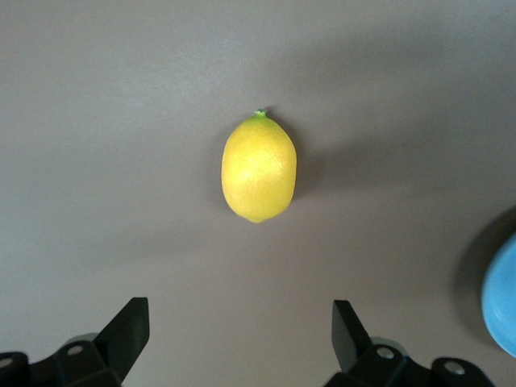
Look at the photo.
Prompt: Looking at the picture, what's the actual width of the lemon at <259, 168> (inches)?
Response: 2.4 inches.

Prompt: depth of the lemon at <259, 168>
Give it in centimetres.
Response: 23.4 centimetres.

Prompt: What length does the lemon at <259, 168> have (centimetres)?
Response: 9.2 centimetres.

